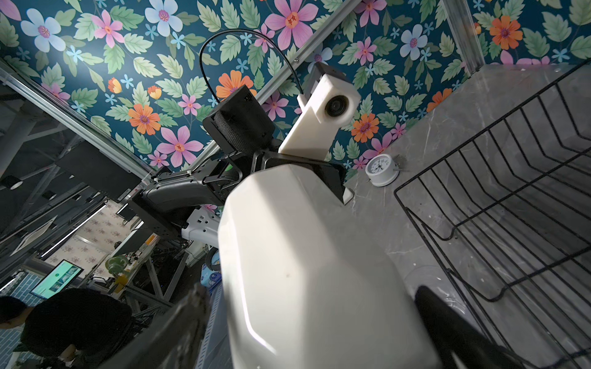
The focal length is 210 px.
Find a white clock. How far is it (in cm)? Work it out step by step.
Pixel: (382, 171)
Endpoints: (374, 156), (389, 183)
Size in the image = sqrt((389 - 374)^2 + (183 - 156)^2) = 31 px
Physical size: about 9.1 cm
Distance = focal length * physical size / size in the image = 210 * 9.1 / 31 = 61.6 cm
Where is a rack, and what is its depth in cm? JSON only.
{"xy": [499, 212], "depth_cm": 36.2}
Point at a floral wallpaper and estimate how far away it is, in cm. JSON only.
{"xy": [526, 31], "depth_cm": 49.6}
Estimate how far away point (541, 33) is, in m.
0.471
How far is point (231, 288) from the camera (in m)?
0.086
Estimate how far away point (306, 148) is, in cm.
20.5
